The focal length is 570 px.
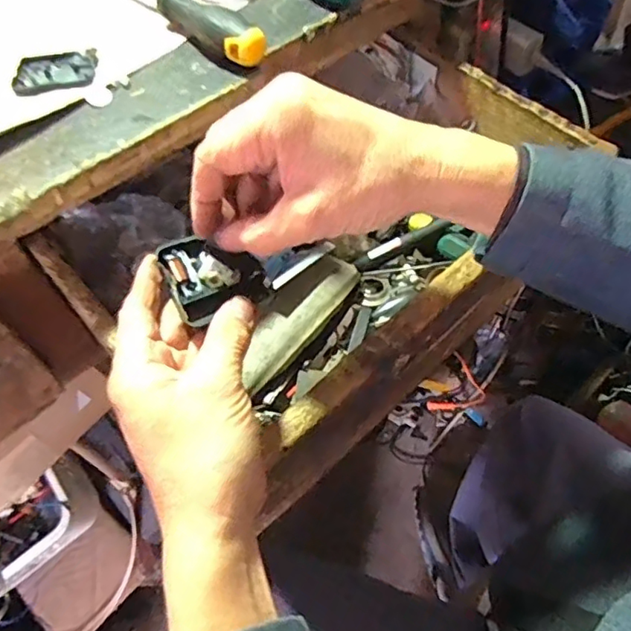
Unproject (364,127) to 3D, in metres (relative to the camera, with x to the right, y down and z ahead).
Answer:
(0.024, -0.093, 0.279)

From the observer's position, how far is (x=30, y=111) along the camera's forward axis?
0.36m

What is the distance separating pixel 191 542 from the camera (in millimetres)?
261

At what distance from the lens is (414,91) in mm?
555

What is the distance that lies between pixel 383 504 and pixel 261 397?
684 millimetres

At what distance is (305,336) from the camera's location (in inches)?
17.67

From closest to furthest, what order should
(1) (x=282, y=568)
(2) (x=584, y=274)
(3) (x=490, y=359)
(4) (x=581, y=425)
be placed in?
(2) (x=584, y=274) < (1) (x=282, y=568) < (4) (x=581, y=425) < (3) (x=490, y=359)

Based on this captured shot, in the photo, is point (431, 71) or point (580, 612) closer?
point (580, 612)

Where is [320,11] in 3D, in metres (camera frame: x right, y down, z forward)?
(0.004, -0.227, 0.421)

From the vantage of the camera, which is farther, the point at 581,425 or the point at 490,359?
the point at 490,359

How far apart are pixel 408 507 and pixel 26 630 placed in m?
0.63

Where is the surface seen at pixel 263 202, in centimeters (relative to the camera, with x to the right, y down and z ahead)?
(-3.1, -6.8, 33.9)

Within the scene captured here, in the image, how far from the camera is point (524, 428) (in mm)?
583

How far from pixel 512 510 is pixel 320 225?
52.8 centimetres

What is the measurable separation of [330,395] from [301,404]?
0.061ft

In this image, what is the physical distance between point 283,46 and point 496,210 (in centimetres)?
20.4

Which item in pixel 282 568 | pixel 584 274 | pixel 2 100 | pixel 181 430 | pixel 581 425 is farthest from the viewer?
pixel 581 425

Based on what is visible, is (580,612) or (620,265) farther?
(580,612)

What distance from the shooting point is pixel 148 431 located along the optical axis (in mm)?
276

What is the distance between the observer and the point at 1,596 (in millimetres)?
744

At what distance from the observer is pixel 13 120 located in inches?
14.18

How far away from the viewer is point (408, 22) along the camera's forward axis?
535 millimetres

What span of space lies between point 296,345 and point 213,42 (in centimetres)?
22.4
